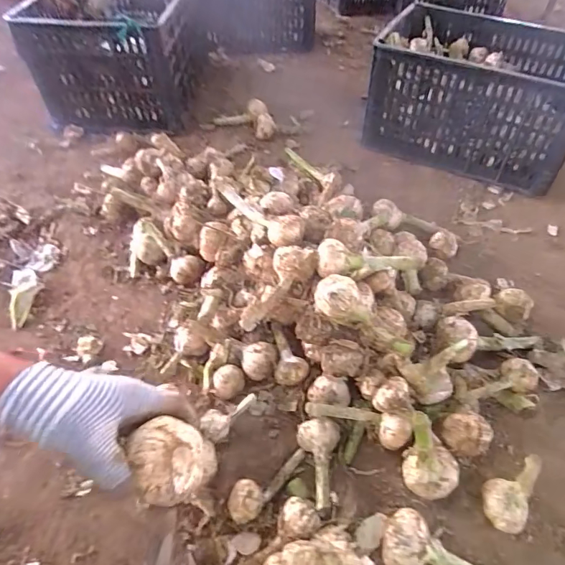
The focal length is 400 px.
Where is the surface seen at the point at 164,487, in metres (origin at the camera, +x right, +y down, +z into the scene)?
(-0.087, 0.155, 0.304)

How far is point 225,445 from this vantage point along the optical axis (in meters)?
0.50

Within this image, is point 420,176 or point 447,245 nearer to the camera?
point 447,245

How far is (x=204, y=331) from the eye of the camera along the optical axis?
21.58 inches

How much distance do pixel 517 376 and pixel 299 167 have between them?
1.810 feet

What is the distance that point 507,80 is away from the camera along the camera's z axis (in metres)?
0.73

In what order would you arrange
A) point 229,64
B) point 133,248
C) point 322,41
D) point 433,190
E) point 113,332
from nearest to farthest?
point 113,332 < point 133,248 < point 433,190 < point 229,64 < point 322,41

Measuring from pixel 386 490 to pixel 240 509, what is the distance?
172mm

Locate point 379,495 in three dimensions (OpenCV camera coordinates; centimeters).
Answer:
(11.7, 25.5, 45.7)

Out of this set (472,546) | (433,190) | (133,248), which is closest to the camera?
(472,546)

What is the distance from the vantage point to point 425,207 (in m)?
0.81

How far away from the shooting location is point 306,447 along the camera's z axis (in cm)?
47.9

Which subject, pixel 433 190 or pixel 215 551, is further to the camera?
pixel 433 190

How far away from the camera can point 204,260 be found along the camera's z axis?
0.66 meters

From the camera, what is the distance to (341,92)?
114.6cm

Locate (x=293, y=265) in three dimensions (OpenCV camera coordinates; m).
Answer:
(0.017, -0.020, 0.506)

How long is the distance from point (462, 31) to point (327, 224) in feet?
2.22

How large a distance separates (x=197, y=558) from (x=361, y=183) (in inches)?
28.87

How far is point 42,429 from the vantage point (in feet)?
0.96

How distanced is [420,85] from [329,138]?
0.24m

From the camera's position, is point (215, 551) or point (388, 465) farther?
point (388, 465)

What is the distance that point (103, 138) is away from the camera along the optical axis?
97.2cm

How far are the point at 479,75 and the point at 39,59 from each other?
0.88 m
